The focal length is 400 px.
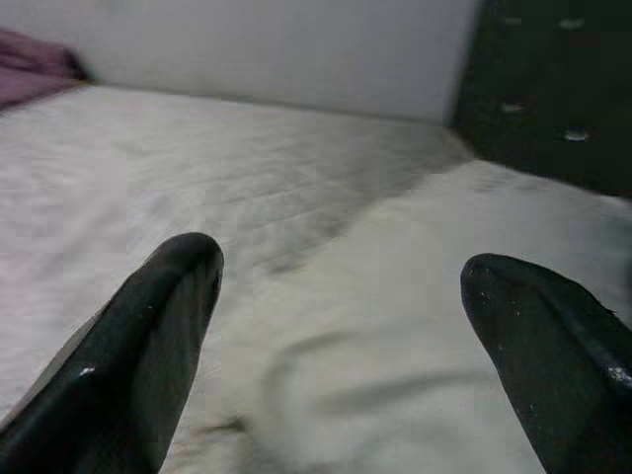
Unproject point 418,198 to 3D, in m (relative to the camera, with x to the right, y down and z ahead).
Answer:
(0.122, -0.045, 0.482)

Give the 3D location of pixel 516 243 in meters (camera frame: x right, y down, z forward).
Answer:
(0.189, 0.006, 0.376)

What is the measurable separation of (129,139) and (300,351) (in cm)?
83.4

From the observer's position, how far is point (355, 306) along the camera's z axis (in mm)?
317

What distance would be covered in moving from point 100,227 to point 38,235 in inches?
3.14

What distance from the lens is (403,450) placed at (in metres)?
0.248

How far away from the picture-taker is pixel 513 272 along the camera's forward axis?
3.30 inches

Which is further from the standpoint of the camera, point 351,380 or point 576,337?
point 351,380

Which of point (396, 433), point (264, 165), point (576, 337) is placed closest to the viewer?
point (576, 337)

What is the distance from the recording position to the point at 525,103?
87.8cm

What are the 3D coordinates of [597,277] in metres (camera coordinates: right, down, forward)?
(0.254, 0.037, 0.360)

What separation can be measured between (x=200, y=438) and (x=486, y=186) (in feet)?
1.386

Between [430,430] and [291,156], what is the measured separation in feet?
2.614

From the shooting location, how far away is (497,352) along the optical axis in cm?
8.9

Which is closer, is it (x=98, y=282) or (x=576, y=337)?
(x=576, y=337)

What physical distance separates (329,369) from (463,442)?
0.098 m

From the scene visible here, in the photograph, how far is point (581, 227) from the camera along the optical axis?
0.421 meters

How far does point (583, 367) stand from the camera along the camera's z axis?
0.204 ft

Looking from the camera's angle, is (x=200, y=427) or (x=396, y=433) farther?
(x=200, y=427)

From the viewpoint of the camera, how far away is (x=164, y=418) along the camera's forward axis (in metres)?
0.072

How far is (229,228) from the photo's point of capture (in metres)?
0.647

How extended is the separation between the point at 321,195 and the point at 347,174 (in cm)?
13.4

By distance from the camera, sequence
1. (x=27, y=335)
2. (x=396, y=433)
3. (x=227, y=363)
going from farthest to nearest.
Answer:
1. (x=27, y=335)
2. (x=227, y=363)
3. (x=396, y=433)
